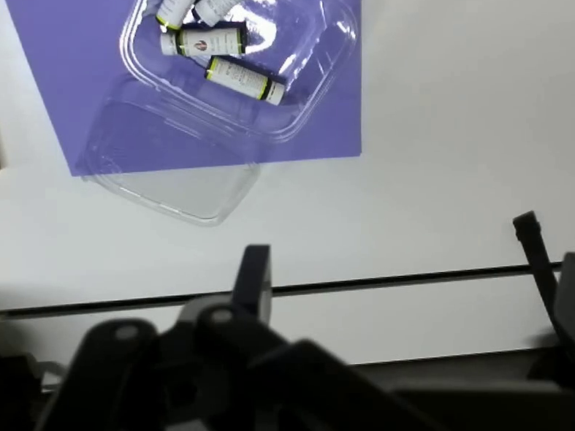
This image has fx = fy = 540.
Q: Now find how far the surface at (544, 98) is from the surface at (546, 123). Use cm. Tell me briefly.
A: Just about 3.3 cm.
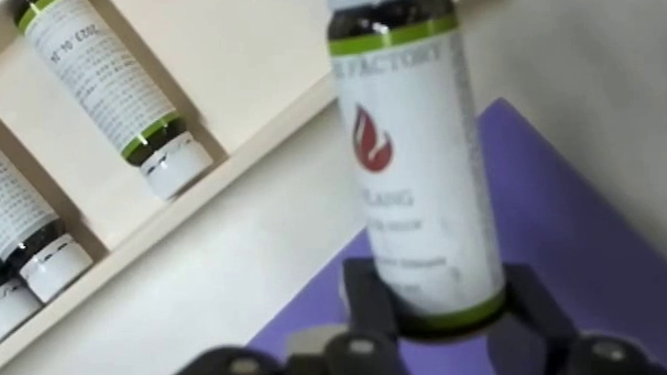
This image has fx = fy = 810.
Q: Now find how far the bottle at (425, 166) is from the surface at (189, 17). Use cm. Tell me briefly.
A: Just about 15.8 cm.
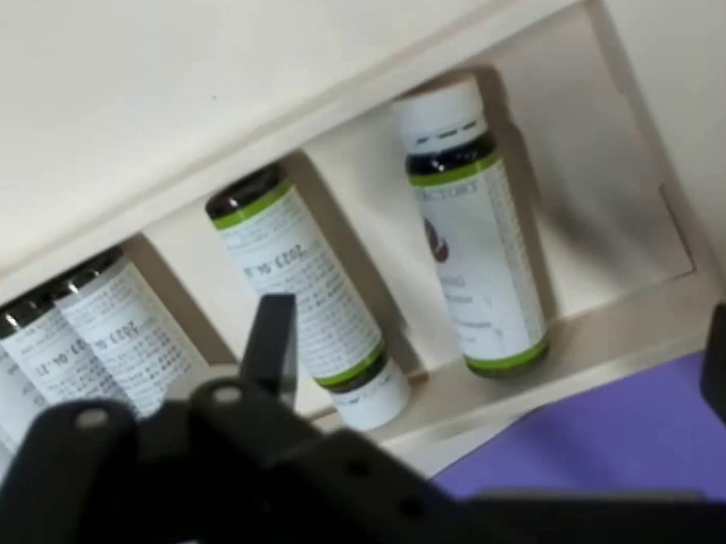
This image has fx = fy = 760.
Q: Now find how far the surface at (354, 348) is from the green-banded bottle at (478, 246). Use cm. Tell me briefly.
A: Just about 4.4 cm.
